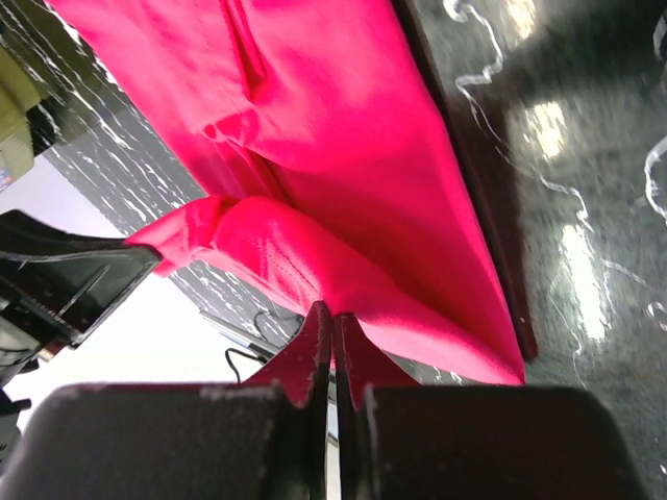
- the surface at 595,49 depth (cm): 10.2
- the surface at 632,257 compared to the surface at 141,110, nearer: surface at 632,257
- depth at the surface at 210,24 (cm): 15.4
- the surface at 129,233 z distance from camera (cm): 70.4
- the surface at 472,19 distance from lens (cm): 11.4
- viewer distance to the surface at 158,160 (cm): 35.1
